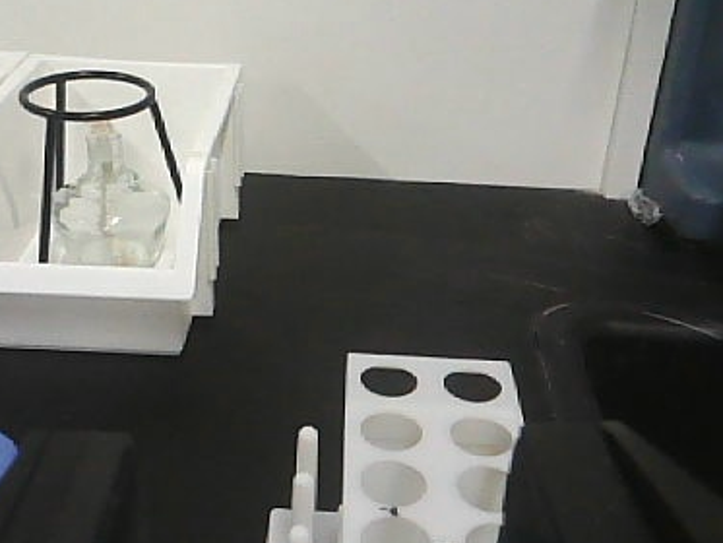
Q: Which would the camera see as farther away: the spot at pixel (68,417) or the spot at pixel (417,526)?
A: The spot at pixel (68,417).
Q: Which would the camera see as farther away: the spot at pixel (475,253) or the spot at pixel (94,332)?
A: The spot at pixel (475,253).
Q: Which would the camera see as farther away: the spot at pixel (289,454) or the spot at pixel (373,179)?
A: The spot at pixel (373,179).
